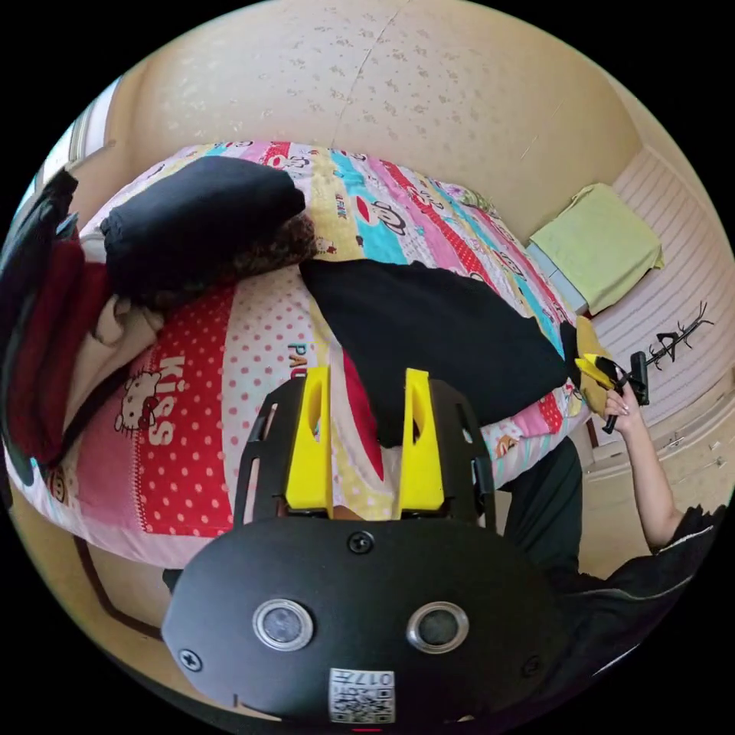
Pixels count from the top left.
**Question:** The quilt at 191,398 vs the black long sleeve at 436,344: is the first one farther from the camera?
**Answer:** no

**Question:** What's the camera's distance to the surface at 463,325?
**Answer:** 45.1 centimeters

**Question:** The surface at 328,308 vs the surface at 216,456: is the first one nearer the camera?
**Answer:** no

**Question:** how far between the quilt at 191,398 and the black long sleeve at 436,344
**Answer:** 40.6 centimeters

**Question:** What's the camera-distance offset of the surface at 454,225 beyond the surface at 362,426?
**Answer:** 58.0 centimeters

